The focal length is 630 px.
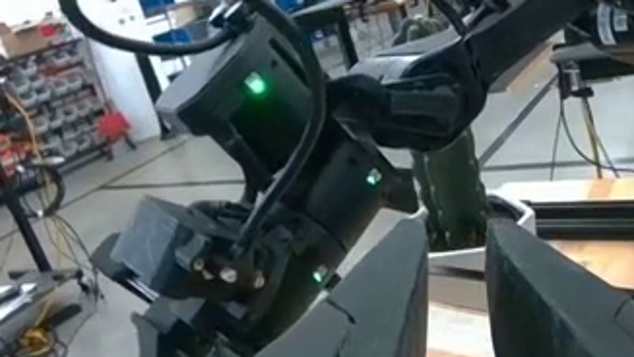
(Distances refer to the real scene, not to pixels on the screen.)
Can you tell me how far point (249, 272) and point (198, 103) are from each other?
0.085 meters

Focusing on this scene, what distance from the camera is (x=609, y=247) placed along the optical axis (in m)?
0.742

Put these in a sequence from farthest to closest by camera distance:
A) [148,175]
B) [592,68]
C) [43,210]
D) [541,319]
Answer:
[148,175] > [43,210] > [592,68] > [541,319]

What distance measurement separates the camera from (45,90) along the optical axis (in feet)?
18.904

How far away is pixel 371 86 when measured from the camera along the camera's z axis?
35.0 cm

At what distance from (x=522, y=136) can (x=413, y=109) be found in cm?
357.1

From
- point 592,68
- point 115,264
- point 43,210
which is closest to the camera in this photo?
point 115,264

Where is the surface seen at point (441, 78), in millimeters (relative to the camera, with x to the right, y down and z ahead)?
(74, -59, 364)

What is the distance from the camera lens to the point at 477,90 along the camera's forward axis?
0.376 meters

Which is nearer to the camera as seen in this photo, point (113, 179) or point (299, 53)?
point (299, 53)

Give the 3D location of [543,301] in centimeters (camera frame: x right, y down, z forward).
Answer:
(2.7, 1.5, 7.2)

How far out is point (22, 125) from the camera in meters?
3.362

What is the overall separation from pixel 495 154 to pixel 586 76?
253.0 centimetres

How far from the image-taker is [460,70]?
1.218 feet

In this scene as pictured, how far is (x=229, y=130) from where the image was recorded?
0.321m

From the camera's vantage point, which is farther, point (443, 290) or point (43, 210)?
point (43, 210)

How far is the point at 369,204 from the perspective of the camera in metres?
0.353

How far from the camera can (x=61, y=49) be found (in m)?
5.868

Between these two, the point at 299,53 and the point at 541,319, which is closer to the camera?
the point at 541,319

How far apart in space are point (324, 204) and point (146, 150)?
595.0 cm

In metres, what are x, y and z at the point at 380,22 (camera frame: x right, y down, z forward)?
(0.543, -1.307, 5.165)

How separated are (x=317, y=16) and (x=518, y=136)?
187.5 centimetres
